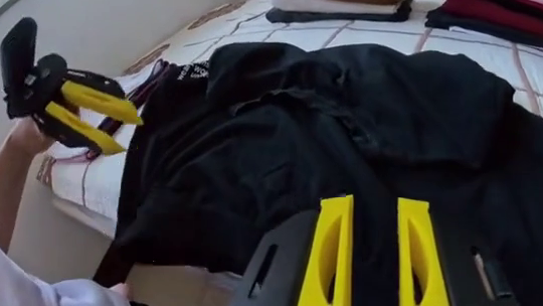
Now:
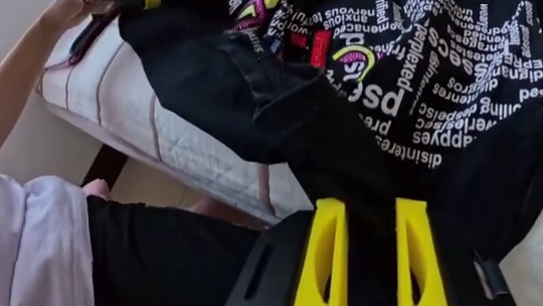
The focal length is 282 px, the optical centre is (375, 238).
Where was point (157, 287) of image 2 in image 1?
out of view
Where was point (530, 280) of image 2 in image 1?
out of view
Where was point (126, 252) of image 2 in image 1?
out of view
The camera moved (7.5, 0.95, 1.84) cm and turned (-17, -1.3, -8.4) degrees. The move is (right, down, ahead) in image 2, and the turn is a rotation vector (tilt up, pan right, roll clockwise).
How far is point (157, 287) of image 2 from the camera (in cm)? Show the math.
In image 1: out of view, so can't triangulate
Estimated depth ≈ 19.9 cm
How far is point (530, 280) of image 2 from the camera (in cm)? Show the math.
In image 1: out of view, so can't triangulate
Estimated depth ≈ 20.7 cm
